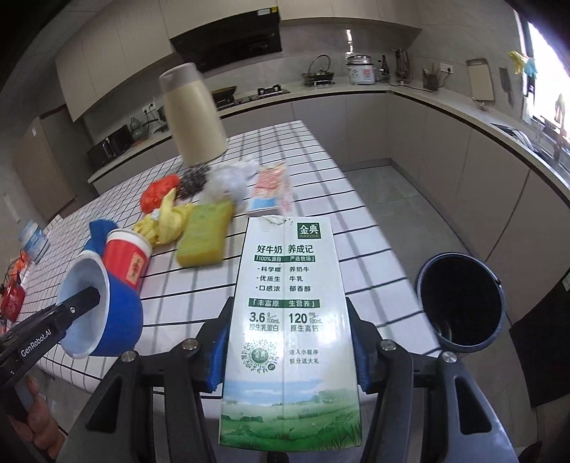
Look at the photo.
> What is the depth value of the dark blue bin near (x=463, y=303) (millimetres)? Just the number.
413
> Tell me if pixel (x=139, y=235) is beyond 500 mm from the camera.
nope
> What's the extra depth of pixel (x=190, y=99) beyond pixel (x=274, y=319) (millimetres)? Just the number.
308
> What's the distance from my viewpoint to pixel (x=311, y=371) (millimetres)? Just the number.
73
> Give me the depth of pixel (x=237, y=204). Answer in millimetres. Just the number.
325
